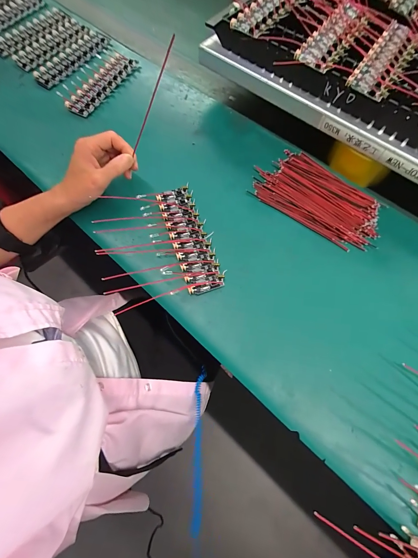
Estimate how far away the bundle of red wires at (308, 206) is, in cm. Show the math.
Endpoints: (254, 166), (376, 238)
Actual size ≈ 19.1 cm
Size in the image = √((376 - 254)² + (238 - 166)²) = 142 px
Focal length ≈ 260 px
Depth = focal length · actual size / size in the image = 260 · 19.1 / 142 = 35.0 cm
